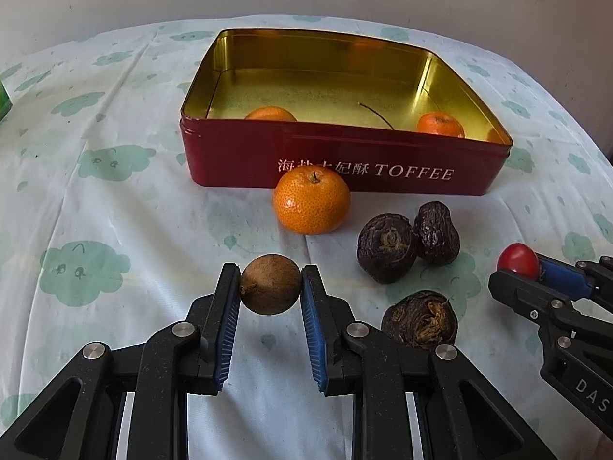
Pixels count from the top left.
Operator: If the robot turns its camera a little to the right, does the red cherry tomato at (518,257) move toward the middle of the view?
Robot: yes
Operator: After a horizontal mirror of the image, is the fruit at (311,196) found to the right or left of the red cherry tomato at (518,257)?
Robot: right
